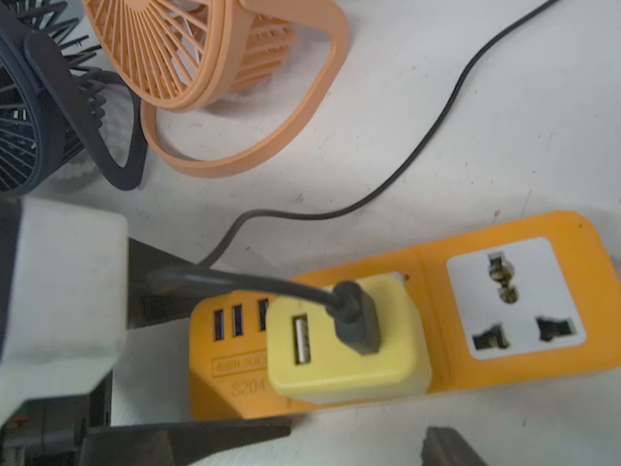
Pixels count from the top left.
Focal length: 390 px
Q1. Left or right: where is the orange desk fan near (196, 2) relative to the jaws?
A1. Left.

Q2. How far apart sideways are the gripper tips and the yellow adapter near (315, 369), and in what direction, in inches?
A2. Right by 0.4 in.

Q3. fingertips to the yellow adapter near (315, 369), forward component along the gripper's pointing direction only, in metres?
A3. 0.024 m.

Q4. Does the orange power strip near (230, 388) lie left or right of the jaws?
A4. Left.

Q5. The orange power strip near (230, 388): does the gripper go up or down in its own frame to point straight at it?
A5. Down.

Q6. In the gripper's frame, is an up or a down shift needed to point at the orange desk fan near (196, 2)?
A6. Up.

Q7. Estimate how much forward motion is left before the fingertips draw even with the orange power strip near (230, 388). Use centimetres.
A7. 4.9 cm.

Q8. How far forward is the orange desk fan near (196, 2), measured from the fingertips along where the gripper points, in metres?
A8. 0.123 m.

